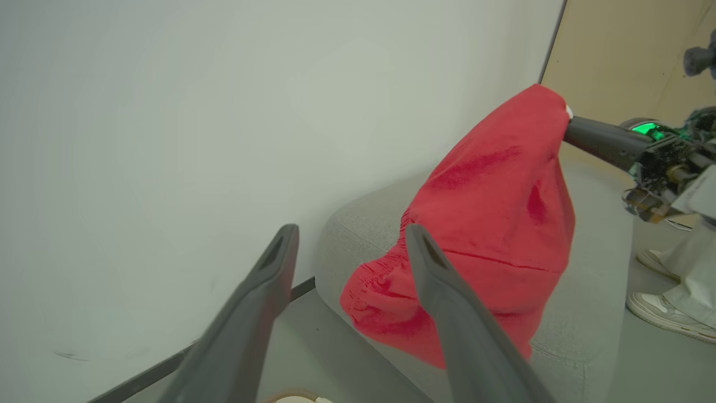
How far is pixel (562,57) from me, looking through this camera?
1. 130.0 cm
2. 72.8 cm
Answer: 1
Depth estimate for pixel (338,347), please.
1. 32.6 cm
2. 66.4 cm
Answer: 2
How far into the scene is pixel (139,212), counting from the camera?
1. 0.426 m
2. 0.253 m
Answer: 1
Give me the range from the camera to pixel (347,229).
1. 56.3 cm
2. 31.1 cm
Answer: 1
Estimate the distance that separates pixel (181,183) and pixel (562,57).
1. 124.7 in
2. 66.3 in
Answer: 2
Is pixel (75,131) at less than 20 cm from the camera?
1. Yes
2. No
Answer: 2
